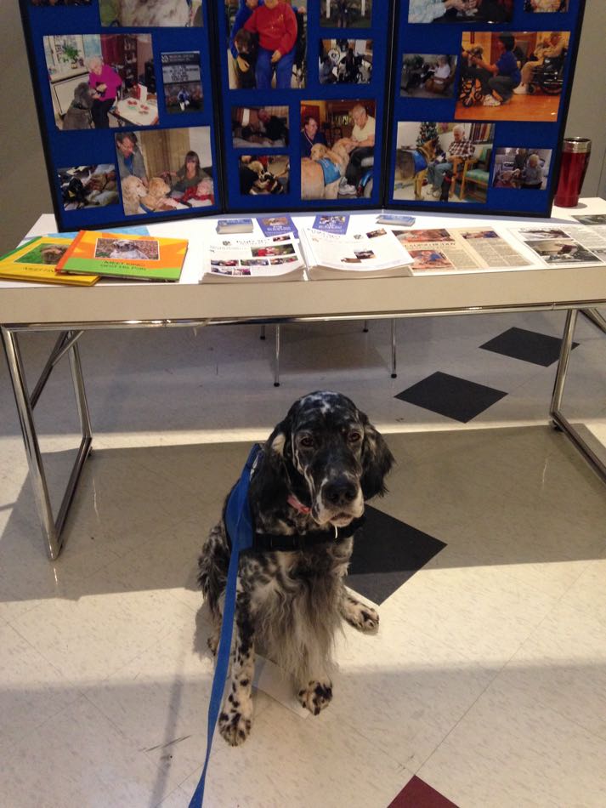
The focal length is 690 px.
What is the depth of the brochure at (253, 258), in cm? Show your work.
Edge pixels: (206, 260), (302, 257)
Physical size: about 24.4 cm
Size in pixels = sqrt((302 - 206)^2 + (260 - 257)^2) = 96 px
Depth = focal length * physical size / size in pixels = 690 * 24.4 / 96 = 175.4 cm
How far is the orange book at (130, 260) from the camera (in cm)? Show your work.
Edge pixels: (64, 252), (184, 262)
Physical size: about 30.3 cm
Size in pixels = sqrt((184 - 64)^2 + (262 - 252)^2) = 120 px
Depth = focal length * physical size / size in pixels = 690 * 30.3 / 120 = 174.2 cm
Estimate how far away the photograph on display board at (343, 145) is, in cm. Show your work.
Edge pixels: (337, 101), (337, 199)
Physical size: about 29.4 cm
Size in pixels = 199 - 101 = 98 px
Depth = focal length * physical size / size in pixels = 690 * 29.4 / 98 = 207.0 cm
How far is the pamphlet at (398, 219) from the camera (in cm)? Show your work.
Edge pixels: (376, 217), (415, 222)
Physical size: about 11.9 cm
Size in pixels = sqrt((415 - 376)^2 + (222 - 217)^2) = 39 px
Depth = focal length * physical size / size in pixels = 690 * 11.9 / 39 = 210.5 cm
